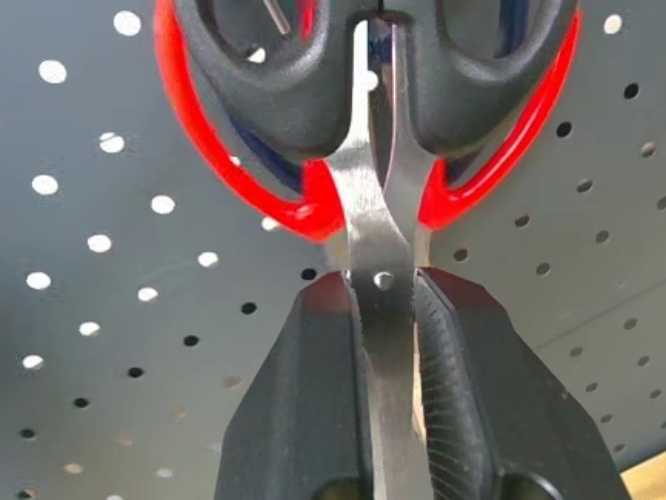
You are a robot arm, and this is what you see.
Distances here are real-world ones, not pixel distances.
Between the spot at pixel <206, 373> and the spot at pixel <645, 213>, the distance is 161 millimeters.
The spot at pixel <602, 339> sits 238 millimeters from the camera.
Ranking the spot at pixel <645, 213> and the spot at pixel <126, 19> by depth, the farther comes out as the spot at pixel <645, 213>.
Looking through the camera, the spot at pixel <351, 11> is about 83 millimeters away.
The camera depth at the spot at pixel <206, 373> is 210 millimeters.
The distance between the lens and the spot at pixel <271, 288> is 196 millimeters.
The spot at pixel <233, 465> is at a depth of 67 millimeters.
